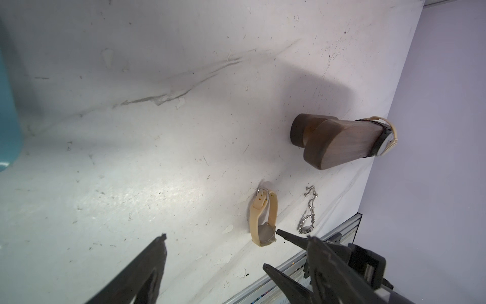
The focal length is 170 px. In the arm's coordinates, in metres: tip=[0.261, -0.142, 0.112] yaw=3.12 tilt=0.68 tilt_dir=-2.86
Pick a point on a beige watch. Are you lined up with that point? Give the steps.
Beige watch: pixel (262, 232)
Spot straight below the gripper: (179, 181)
Offset right in the picture ≈ 0.111 m
Offset up in the picture ≈ -0.109 m
Picture right, in the arm's axes = (cos(yaw), sin(yaw)) = (cos(3.12), sin(3.12)) = (-1.000, 0.022)
Picture up, in the arm's axes = (-sin(yaw), cos(yaw)) = (-0.022, -1.000)
Move = offset right × picture right + offset up × picture up = 0.111 × (-1.000, 0.022) + (-0.109) × (-0.022, -1.000) = (-0.109, 0.111) m
Target = tip + move = (0.261, -0.142) + (-0.109, 0.111) = (0.152, -0.031) m
Length of the move = √((-0.109)² + 0.111²) = 0.156 m
Lined up (within 0.02 m)? 0.156 ≥ 0.02, so no
